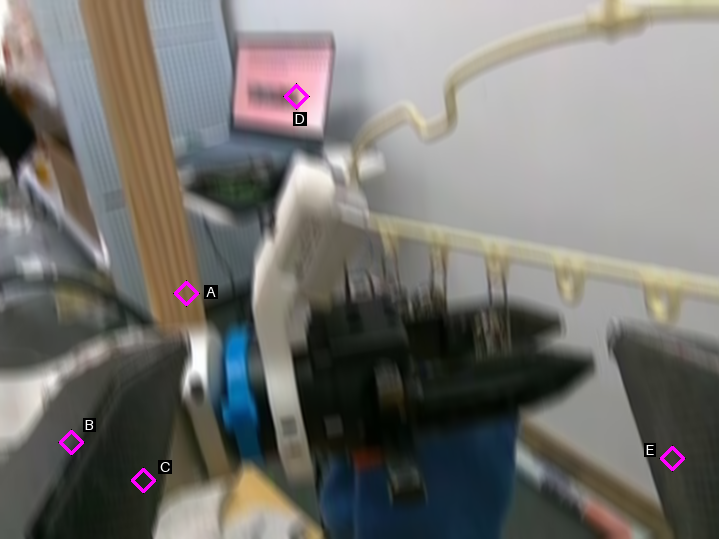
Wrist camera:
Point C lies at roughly eight centimetres from the camera.
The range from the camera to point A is fifty centimetres.
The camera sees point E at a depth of nine centimetres.
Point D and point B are one hundred forty centimetres apart.
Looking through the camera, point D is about one hundred forty centimetres away.
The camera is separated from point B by seven centimetres.
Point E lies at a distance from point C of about eight centimetres.
